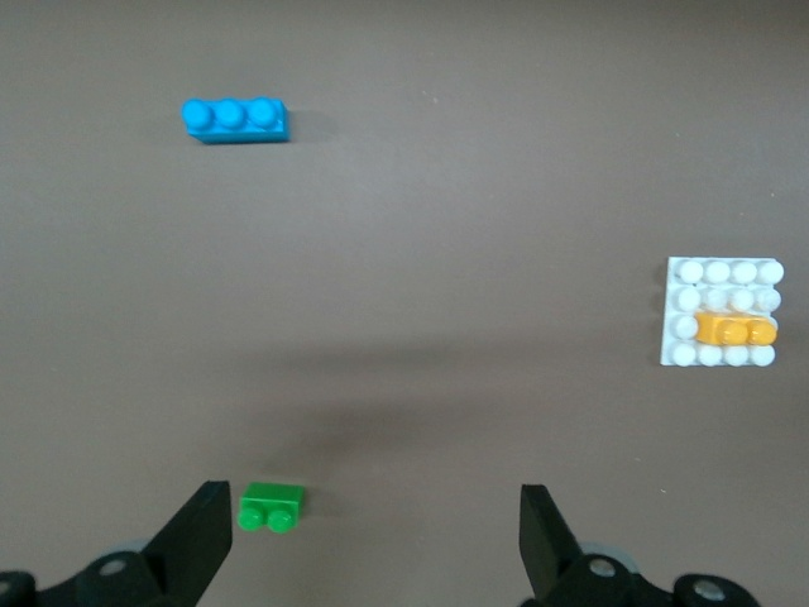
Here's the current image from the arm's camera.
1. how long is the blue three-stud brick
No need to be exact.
Around 96 millimeters.
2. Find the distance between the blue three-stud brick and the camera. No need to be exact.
Around 470 millimeters.
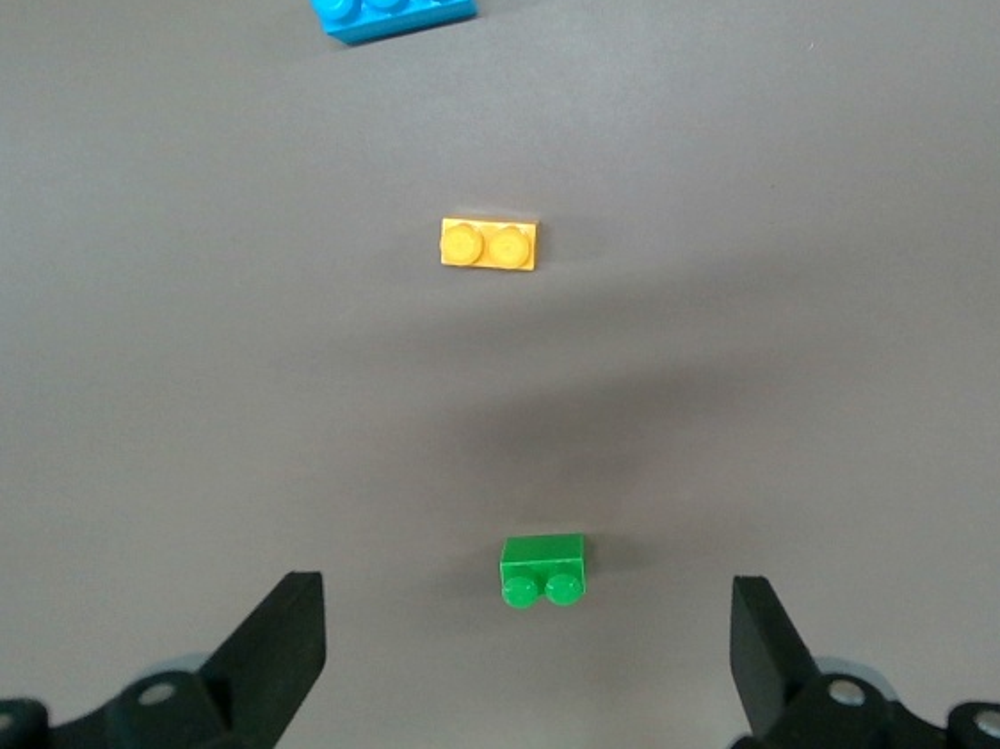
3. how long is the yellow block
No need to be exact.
Around 63 millimeters.
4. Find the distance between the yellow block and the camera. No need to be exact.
Around 456 millimeters.
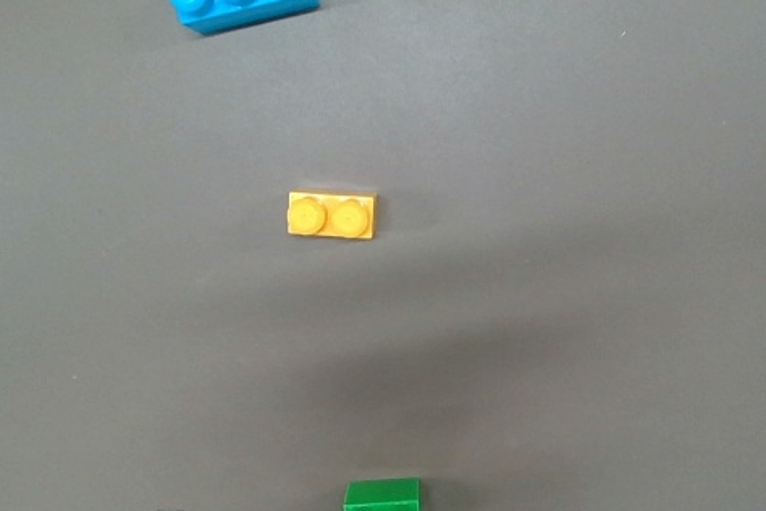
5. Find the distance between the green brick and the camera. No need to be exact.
Around 516 millimeters.
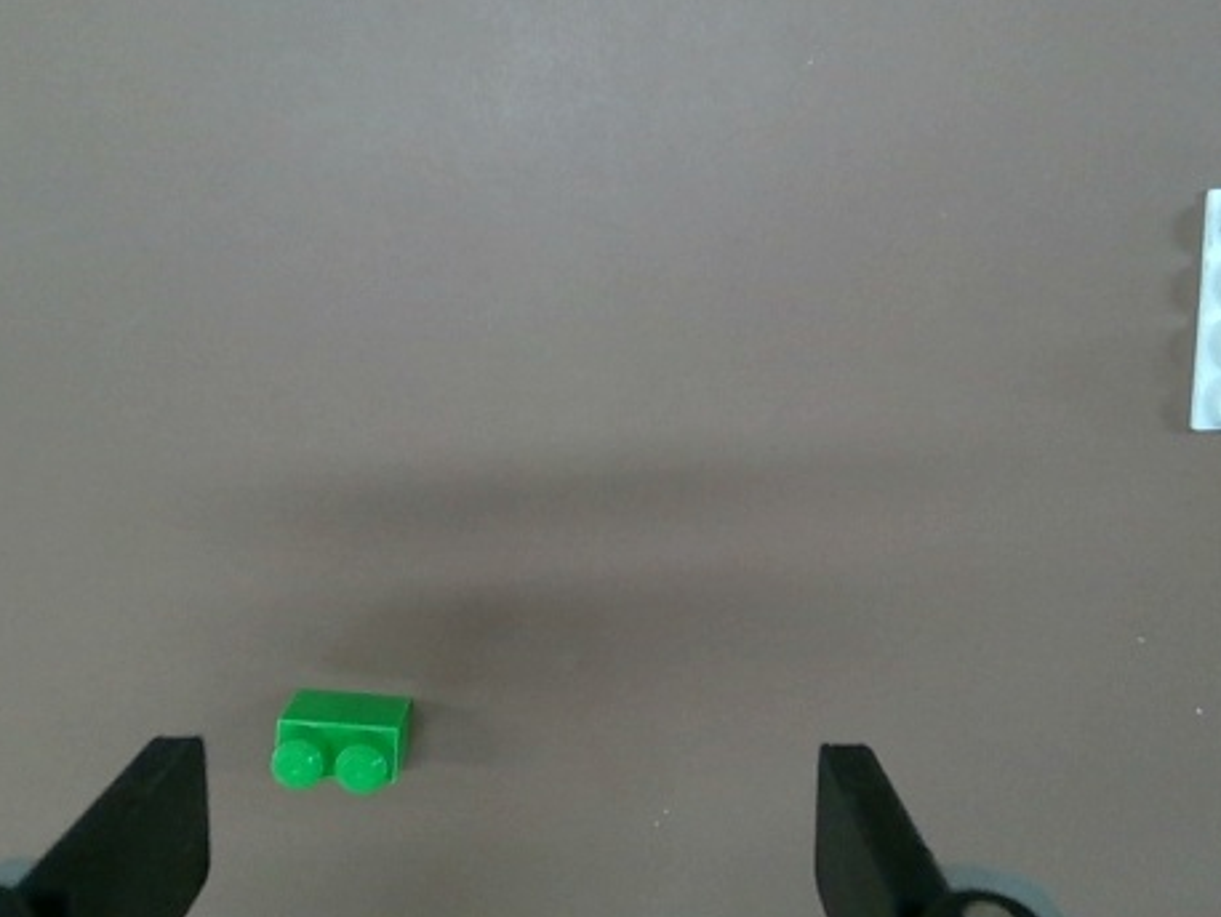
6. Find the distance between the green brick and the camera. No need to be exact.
Around 526 millimeters.
